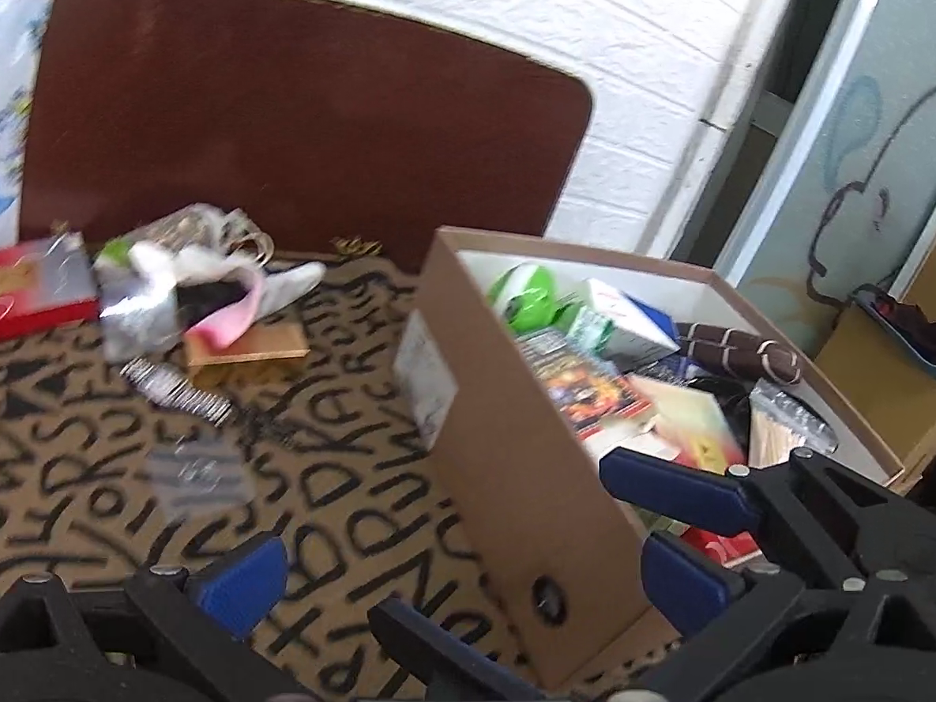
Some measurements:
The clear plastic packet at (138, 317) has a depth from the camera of thirty-five centimetres.
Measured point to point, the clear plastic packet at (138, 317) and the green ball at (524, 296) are twenty-six centimetres apart.
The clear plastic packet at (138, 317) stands four centimetres high.
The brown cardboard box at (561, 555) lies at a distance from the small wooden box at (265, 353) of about twenty-two centimetres.
